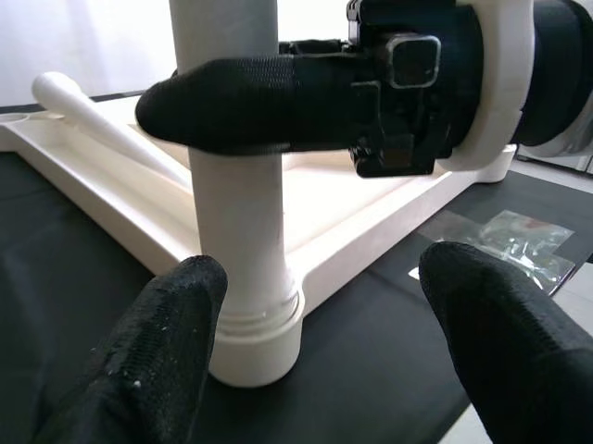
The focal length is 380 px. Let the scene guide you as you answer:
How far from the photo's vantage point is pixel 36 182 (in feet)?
1.204

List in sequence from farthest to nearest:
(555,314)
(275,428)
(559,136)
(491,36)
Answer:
(275,428)
(559,136)
(491,36)
(555,314)

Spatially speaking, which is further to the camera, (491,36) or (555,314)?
(491,36)

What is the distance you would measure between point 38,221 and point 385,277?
28.1 centimetres

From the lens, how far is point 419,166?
118 mm

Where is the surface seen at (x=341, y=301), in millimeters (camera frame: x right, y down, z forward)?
(27, 51, 242)

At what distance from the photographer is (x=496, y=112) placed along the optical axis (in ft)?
0.347

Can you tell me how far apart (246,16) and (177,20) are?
0.023 metres

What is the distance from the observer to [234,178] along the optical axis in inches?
5.20

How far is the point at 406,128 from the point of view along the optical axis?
0.362 feet

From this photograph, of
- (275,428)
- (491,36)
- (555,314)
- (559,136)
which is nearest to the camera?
(555,314)

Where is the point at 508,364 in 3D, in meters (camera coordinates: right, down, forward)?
(0.038, 0.026, 0.068)

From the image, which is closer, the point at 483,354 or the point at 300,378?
the point at 483,354

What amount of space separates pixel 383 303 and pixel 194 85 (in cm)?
18.3

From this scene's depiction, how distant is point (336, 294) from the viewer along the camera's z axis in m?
0.247

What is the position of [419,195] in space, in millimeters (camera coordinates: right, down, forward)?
(94, -21, 296)

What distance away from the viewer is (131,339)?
0.204ft

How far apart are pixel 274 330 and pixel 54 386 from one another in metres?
0.111

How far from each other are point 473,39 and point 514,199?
337mm

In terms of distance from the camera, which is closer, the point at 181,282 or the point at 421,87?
the point at 181,282

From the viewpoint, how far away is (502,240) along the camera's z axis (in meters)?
0.317

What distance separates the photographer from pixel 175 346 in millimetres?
67

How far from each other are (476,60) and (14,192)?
40.0 centimetres
